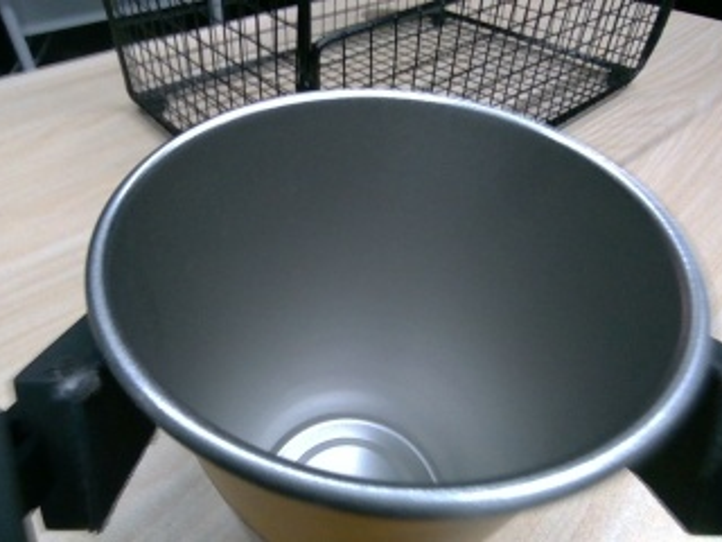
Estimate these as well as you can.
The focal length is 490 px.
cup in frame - Y
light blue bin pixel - Not found
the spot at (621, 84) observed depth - 0.376 meters
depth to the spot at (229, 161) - 0.096 meters
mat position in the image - Not visible
